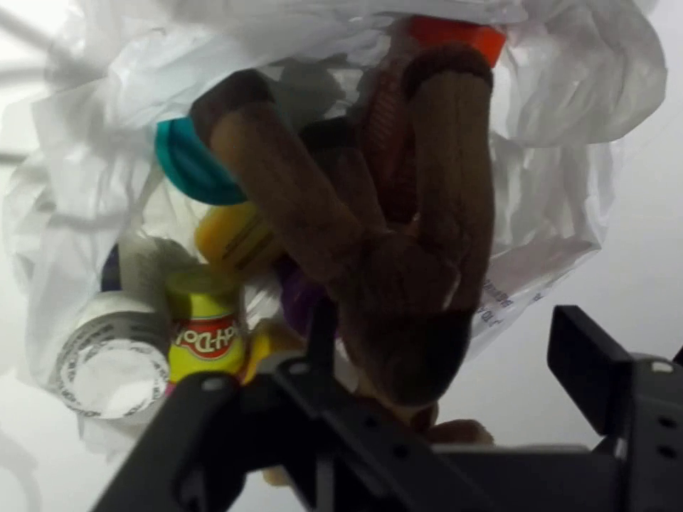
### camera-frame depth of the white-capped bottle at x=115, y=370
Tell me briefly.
Depth: 19.4 centimeters.

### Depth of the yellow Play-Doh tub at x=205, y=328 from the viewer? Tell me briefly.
Approximately 25.6 centimeters.

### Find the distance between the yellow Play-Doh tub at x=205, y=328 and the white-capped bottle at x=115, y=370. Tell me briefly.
Looks like 6.5 centimeters.

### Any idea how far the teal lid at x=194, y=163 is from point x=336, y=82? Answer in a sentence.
It comes to 8.7 centimeters.

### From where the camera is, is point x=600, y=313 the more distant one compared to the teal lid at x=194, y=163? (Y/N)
Y

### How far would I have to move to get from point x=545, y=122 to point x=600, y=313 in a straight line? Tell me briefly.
About 26.3 centimeters, straight-line.

